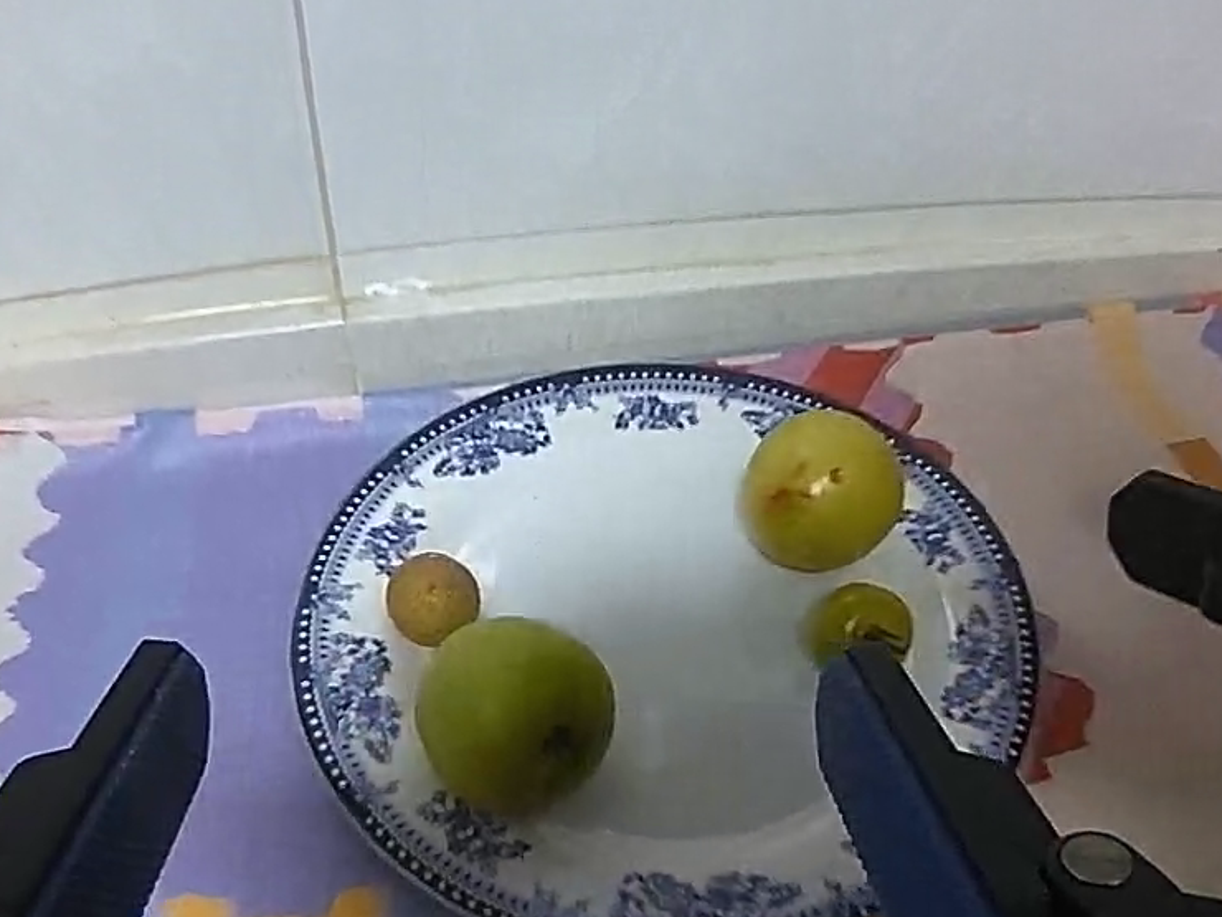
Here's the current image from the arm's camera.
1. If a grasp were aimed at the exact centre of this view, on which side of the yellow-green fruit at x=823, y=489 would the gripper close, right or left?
left
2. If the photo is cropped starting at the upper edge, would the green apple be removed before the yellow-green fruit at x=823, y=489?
no
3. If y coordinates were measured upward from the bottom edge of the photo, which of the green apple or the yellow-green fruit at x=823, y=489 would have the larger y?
the yellow-green fruit
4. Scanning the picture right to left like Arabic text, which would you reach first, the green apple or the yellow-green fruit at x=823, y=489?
the yellow-green fruit
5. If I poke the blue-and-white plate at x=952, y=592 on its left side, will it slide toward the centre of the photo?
no
